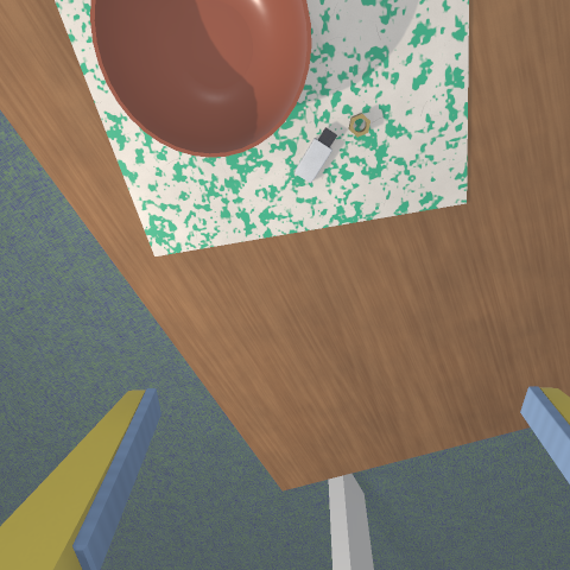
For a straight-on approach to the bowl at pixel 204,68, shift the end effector 8.2 cm left and 7.3 cm up.
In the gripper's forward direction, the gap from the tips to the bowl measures 29.8 cm.
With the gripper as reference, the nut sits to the right.
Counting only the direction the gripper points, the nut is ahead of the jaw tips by 29.1 cm.
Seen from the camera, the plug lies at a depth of 35.0 cm.
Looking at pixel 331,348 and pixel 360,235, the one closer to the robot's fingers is pixel 360,235.
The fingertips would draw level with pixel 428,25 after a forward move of 29.5 cm.
